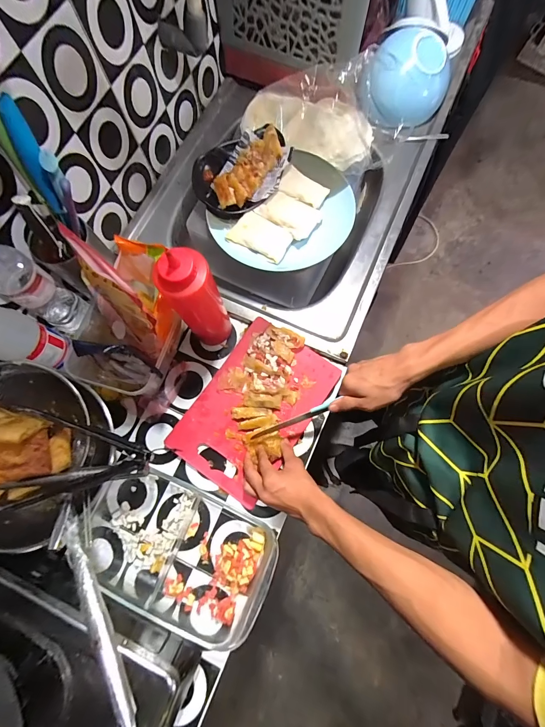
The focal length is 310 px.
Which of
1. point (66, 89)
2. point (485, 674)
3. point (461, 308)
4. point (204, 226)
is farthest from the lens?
point (461, 308)

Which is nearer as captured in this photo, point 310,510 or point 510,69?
point 310,510

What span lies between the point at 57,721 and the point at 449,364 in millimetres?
602

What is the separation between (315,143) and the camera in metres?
0.593

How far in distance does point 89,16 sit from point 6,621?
752 mm

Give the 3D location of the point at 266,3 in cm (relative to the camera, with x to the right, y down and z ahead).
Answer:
(-0.9, -61.2, 52.3)

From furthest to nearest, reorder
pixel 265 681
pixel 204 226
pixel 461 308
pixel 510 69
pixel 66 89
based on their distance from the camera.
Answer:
1. pixel 510 69
2. pixel 461 308
3. pixel 265 681
4. pixel 204 226
5. pixel 66 89

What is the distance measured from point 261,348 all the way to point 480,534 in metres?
0.376

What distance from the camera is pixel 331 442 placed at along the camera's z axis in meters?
1.263

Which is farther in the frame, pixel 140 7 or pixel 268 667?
pixel 268 667

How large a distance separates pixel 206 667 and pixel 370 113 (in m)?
1.016

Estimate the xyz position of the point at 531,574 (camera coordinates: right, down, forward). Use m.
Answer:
(0.205, 0.167, 0.244)

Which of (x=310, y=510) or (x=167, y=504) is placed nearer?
(x=310, y=510)

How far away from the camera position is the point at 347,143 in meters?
0.597

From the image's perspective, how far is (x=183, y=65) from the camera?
0.547 metres

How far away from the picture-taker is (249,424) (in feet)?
1.717

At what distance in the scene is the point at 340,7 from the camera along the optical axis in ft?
1.659

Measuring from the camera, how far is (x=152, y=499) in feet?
1.656

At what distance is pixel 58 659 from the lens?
14.02 inches

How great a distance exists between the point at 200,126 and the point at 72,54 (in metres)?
0.301

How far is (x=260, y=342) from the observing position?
0.539 meters

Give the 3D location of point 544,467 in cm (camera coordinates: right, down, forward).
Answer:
(22.2, 8.5, 25.1)

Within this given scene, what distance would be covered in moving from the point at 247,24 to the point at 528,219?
1657 mm
